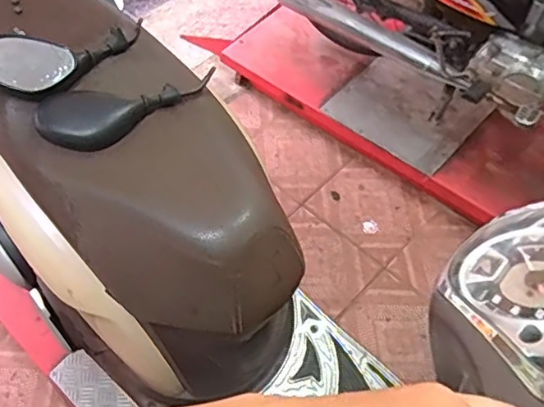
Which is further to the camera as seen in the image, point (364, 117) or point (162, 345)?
point (364, 117)

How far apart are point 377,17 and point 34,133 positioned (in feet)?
4.382

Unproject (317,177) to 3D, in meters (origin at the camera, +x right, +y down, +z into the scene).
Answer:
(0.136, -0.087, 1.881)

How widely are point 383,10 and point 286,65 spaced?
0.417 metres

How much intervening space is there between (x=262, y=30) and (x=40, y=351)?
133.8 centimetres

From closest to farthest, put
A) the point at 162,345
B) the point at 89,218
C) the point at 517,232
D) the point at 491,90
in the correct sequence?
the point at 517,232 < the point at 89,218 < the point at 162,345 < the point at 491,90

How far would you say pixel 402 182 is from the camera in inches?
73.51

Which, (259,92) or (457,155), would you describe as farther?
(259,92)

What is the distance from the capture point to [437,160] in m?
1.827

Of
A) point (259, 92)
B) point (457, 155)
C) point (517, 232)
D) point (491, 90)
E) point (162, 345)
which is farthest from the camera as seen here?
point (259, 92)

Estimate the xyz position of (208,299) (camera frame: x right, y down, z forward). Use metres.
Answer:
(-0.084, 0.123, 0.737)

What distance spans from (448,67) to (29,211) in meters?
1.240

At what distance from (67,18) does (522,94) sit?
3.859ft

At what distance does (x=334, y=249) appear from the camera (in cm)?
174.2

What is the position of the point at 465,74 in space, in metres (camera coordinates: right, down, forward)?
(0.510, -0.355, 1.668)

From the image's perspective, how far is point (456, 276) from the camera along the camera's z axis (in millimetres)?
479

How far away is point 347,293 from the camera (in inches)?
66.01

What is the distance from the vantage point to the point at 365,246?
5.777 feet

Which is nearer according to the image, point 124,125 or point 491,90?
point 124,125

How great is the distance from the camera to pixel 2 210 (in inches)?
36.46

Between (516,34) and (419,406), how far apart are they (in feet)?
4.811

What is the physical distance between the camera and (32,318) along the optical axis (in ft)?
4.702

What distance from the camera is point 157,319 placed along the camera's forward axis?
2.650ft
